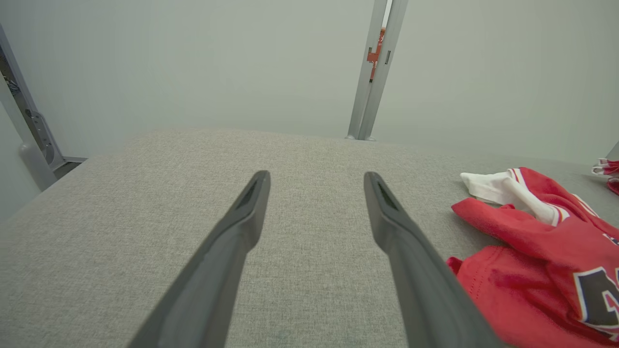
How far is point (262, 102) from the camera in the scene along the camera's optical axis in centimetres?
69.9

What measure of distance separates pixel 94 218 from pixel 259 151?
207 mm

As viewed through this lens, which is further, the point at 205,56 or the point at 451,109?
the point at 451,109

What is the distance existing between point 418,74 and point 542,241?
0.599 metres

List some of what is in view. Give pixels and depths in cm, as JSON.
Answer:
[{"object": "jersey", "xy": [532, 270], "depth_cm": 18.6}]

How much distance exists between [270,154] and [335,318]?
0.237 metres

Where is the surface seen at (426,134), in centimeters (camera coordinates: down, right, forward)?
(-10.6, 38.7, 77.5)

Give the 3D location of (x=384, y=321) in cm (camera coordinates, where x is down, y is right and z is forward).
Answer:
(11.8, 5.7, 17.6)

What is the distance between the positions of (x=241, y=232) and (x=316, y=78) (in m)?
0.650

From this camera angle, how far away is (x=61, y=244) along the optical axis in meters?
0.202

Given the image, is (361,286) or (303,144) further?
(303,144)

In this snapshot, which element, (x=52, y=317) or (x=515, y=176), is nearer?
(x=52, y=317)

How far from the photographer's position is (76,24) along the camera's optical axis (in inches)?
22.31

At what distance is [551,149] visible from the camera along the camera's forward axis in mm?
825

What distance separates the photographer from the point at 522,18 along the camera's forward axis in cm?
59.8

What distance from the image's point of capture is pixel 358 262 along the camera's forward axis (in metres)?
0.213

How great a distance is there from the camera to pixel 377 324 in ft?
0.570

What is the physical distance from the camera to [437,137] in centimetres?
78.4
